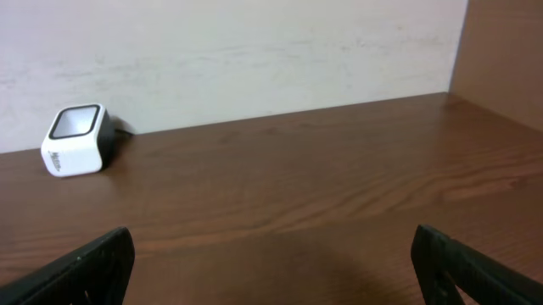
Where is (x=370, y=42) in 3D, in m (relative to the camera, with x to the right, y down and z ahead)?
(0.203, -0.218, 0.551)

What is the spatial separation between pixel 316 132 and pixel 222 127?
0.193 meters

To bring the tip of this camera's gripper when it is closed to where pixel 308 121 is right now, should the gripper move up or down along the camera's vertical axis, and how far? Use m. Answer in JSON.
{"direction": "up", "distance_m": 0.095}

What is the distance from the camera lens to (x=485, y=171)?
372mm

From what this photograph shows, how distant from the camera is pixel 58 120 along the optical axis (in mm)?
471

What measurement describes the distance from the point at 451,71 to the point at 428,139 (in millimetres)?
261

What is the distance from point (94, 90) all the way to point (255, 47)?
31.5 cm

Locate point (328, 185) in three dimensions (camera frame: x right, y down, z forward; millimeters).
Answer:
(82, 46, 377)

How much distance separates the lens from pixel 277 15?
1.638ft

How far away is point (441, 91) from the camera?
630 millimetres

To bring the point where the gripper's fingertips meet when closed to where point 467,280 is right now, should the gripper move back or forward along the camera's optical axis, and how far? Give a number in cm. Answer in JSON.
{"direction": "back", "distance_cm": 2.5}

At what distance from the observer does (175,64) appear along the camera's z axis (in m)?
0.514

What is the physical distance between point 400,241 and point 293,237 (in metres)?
0.112

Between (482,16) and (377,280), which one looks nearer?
(377,280)

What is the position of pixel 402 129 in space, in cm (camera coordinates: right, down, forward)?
(24.1, -4.0, 49.6)

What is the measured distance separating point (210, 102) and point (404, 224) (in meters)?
0.414

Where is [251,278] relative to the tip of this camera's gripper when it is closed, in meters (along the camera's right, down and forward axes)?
(-0.017, 0.088, 0.170)

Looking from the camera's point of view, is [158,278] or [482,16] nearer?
[158,278]

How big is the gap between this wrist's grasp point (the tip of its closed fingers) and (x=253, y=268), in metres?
0.197

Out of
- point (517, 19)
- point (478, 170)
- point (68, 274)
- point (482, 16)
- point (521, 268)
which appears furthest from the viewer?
point (482, 16)

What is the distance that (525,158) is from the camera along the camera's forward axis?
389mm

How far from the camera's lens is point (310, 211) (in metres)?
0.336

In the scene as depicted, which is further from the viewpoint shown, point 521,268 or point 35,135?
point 35,135

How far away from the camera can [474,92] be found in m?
0.567

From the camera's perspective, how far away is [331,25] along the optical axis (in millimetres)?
522

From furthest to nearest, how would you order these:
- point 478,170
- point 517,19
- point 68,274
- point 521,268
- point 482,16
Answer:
point 482,16, point 517,19, point 478,170, point 521,268, point 68,274

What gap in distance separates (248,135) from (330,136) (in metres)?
0.155
